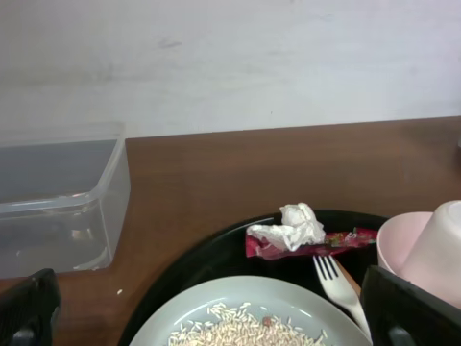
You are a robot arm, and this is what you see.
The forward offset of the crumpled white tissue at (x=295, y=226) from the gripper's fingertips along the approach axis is 19.1 cm.
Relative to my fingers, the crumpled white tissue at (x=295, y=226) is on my right.
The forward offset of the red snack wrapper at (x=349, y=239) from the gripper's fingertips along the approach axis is 17.9 cm.
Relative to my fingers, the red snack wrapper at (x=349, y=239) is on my right.
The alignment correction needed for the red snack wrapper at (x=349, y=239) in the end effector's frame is 13.5 cm right and 12.3 cm down.
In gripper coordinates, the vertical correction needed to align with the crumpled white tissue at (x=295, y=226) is 11.5 cm down.
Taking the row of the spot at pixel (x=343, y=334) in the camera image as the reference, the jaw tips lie above it.
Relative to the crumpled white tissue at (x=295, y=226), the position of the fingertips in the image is lower.
